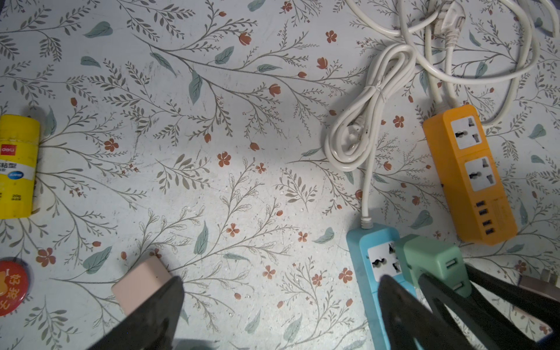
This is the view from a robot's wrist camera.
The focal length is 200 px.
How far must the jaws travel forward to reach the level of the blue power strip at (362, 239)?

10.0 cm

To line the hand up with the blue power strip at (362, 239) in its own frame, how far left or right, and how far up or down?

Right: 9.2 cm / down: 6.8 cm

